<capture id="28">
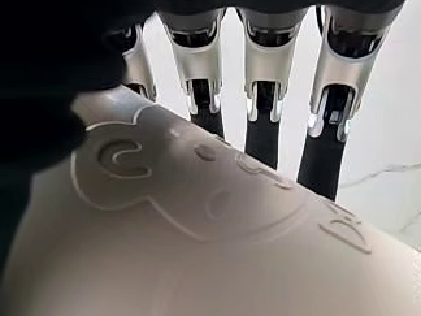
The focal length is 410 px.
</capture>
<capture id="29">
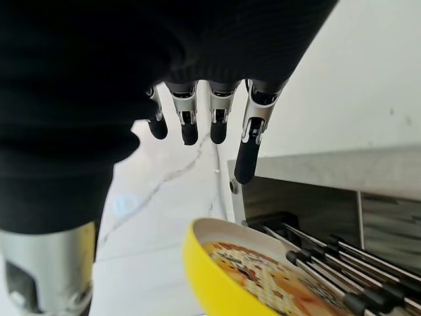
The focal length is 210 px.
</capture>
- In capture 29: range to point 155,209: 449 millimeters
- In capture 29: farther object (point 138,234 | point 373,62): point 138,234
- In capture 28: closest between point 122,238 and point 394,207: point 122,238
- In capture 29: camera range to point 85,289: 60 millimeters
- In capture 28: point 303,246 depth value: 83 millimeters
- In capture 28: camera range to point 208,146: 97 millimeters
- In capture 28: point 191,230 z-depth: 81 millimeters
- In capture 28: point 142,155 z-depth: 91 millimeters
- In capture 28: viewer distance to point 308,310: 76 millimeters
